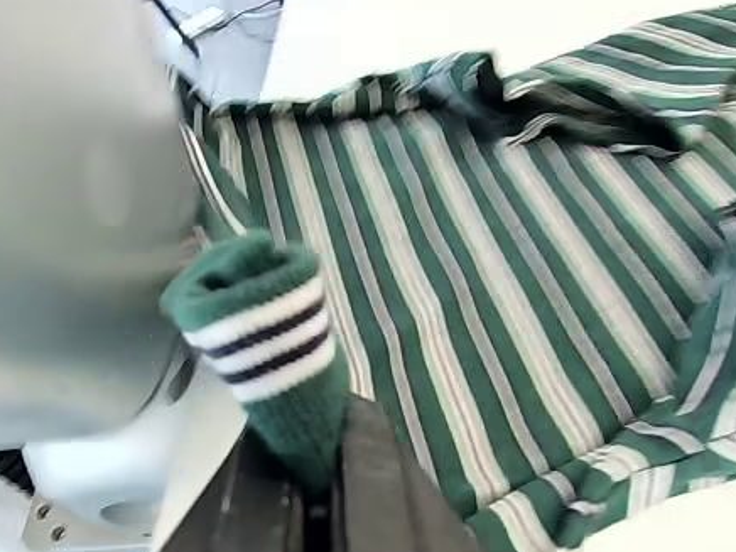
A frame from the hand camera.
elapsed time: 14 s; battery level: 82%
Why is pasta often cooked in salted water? To season it as it cooks
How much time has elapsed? The elapsed time is 14 seconds.
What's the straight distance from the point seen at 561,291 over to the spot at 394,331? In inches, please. 3 inches
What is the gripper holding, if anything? A rolled green knit item
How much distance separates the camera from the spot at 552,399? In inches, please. 8 inches
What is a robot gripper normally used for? Grasping and moving objects
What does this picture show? A robot gripper holds up a green piece of knit fabric with white and dark bands, with a green striped cloth spread on a white surface behind it.
